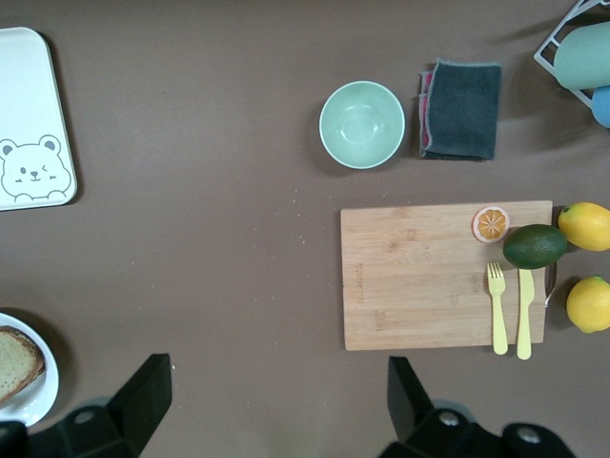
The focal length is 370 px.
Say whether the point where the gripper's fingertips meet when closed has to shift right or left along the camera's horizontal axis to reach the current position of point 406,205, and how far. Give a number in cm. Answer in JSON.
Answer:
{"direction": "right", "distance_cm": 16.8}

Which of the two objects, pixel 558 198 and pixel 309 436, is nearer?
pixel 558 198

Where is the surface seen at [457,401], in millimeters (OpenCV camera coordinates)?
(263, 300, 643)

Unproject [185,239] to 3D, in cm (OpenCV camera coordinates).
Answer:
(-20.0, 1.5, 60.5)

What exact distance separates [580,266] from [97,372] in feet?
2.772

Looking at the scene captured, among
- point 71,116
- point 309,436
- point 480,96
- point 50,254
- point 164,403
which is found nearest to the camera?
point 164,403

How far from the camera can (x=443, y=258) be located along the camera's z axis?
583mm

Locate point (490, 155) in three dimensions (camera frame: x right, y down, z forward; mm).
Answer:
(273, -112, 546)

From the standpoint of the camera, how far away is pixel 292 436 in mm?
665

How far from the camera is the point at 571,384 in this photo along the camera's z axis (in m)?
0.631

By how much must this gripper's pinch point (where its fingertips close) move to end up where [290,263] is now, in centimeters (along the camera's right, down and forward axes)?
(-1.7, -0.5, 44.4)

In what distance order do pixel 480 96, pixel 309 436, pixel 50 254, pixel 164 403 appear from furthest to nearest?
pixel 309 436, pixel 50 254, pixel 480 96, pixel 164 403

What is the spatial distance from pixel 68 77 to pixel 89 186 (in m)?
0.168

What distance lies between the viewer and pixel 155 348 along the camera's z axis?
64.2 centimetres

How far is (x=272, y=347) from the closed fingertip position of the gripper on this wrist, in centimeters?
49.5

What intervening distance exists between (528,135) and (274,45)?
0.409 meters

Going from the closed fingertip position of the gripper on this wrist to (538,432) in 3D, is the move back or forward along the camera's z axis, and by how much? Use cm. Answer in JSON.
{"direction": "back", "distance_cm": 6.9}

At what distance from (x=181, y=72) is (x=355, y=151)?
0.291 m

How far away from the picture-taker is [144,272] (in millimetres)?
617

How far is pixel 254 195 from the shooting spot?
0.589 m

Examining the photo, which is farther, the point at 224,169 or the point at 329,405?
the point at 329,405

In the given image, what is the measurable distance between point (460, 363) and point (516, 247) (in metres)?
0.228

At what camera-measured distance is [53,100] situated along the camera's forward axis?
56.5 cm

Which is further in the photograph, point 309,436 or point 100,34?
point 309,436

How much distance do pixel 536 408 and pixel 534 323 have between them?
0.553 feet

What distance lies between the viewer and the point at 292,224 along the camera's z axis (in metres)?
0.596

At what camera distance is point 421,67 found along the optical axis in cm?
54.7
